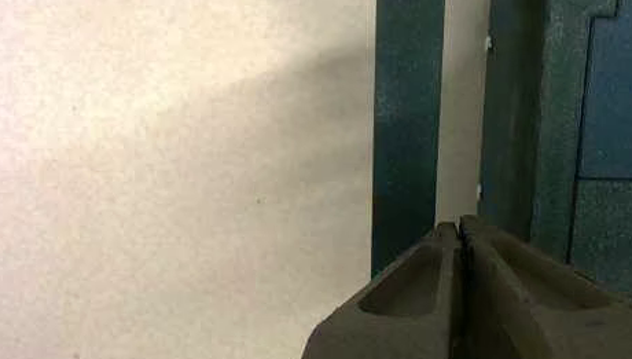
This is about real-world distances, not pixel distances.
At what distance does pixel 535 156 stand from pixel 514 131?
0.02 meters

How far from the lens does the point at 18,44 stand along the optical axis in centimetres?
22.5

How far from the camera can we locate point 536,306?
0.284 feet

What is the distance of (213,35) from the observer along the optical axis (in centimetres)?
21.6

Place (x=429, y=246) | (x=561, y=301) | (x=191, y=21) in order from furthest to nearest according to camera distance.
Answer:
(x=191, y=21), (x=429, y=246), (x=561, y=301)

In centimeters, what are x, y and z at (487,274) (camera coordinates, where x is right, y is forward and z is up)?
(3.1, 10.7, -1.7)

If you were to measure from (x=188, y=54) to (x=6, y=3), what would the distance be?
0.209 ft

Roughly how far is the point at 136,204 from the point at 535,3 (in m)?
0.17

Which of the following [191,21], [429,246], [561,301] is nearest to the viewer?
[561,301]

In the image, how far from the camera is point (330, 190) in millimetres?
228

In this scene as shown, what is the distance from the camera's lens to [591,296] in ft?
0.29

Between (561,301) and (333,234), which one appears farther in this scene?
(333,234)

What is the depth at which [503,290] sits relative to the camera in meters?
0.10

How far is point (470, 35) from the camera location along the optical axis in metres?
0.21

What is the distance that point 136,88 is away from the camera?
22.5 centimetres

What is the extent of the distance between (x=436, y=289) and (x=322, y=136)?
13.0 centimetres

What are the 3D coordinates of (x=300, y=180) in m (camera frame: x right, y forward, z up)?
(-0.005, 0.228, 0.000)

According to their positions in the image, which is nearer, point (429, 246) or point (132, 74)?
point (429, 246)

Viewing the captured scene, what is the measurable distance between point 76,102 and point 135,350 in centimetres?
10.0

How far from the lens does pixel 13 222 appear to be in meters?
0.24

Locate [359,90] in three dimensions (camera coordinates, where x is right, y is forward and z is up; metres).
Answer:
(0.016, 0.216, 0.033)

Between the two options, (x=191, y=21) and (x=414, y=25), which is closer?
(x=414, y=25)

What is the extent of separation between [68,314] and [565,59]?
0.21 meters
